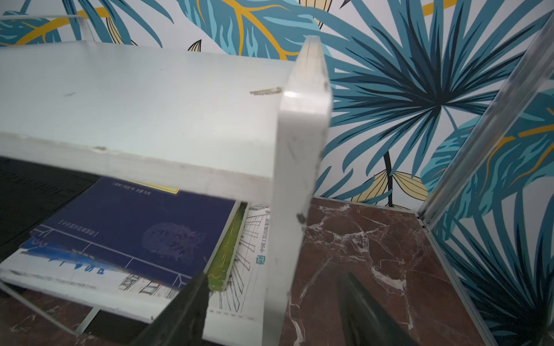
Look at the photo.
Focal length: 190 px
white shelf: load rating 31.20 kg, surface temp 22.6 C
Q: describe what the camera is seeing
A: A scuffed white shelf unit with books on its lower level stands on a brown marbled surface, in front of a wall with a tropical leaf pattern.
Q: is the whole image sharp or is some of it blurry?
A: some of it is blurry
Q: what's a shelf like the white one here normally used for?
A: storing or displaying things
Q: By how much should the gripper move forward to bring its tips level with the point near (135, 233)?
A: I'd say 3.5 in.
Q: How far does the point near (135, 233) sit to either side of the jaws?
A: Around 5.7 in left.
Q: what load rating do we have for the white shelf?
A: 31.20 kg
